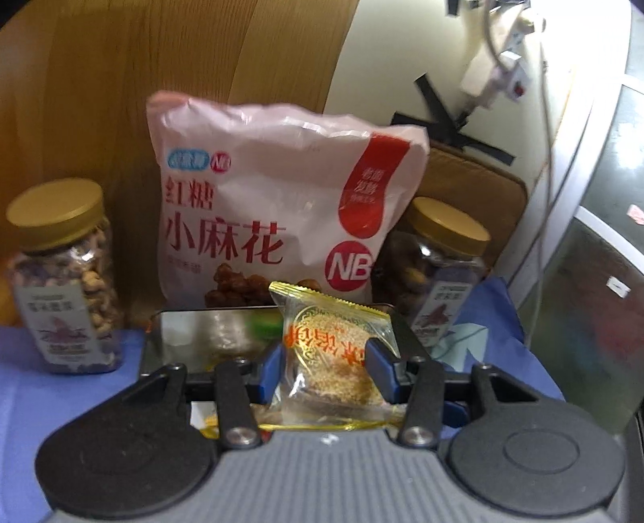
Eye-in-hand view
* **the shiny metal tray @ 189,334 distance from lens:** 18.7 cm
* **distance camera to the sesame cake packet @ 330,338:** 15.1 cm
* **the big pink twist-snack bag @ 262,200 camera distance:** 20.7 cm
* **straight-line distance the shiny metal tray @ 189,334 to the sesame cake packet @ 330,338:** 10.3 cm
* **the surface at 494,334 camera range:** 38.3 cm
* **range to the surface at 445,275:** 27.3 cm
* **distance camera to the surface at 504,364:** 34.1 cm
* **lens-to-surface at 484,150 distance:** 33.0 cm
